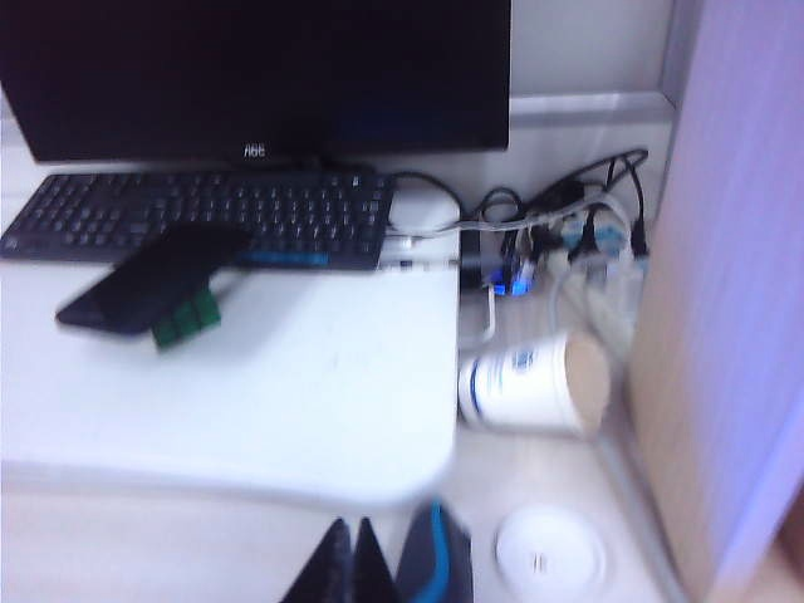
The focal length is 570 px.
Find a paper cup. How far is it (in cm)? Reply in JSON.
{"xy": [534, 383], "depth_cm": 40.4}
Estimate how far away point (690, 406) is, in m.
0.34
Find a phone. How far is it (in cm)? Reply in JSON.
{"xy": [152, 280], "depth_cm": 45.5}
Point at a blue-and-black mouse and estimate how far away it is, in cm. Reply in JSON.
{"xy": [434, 558], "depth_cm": 31.9}
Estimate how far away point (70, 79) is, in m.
0.60
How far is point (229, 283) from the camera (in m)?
0.57
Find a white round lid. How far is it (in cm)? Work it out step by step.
Position in the image: (549, 548)
Opposite edges: (495, 554), (607, 554)
Apparent size = 607 − 495 = 112 px
Physical size ≈ 7.1 cm
Distance from the camera = focal length × physical size / apparent size = 570 × 7.1 / 112 = 36.1 cm
